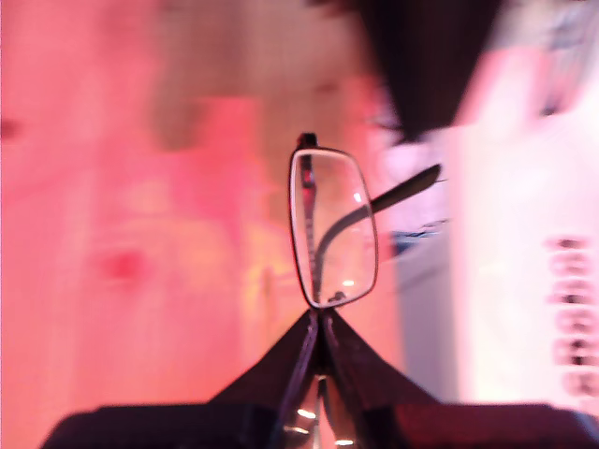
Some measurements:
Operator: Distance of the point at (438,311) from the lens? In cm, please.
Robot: Somewhere near 28.5 cm.
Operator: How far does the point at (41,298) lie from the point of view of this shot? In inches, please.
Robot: Roughly 8.5 in.
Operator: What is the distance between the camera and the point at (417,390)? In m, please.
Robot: About 0.083 m from the camera.
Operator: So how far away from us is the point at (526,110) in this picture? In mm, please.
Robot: Roughly 365 mm from the viewpoint.
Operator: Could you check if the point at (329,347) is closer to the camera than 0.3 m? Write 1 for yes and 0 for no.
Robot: 1
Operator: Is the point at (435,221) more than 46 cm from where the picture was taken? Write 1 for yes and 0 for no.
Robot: 0
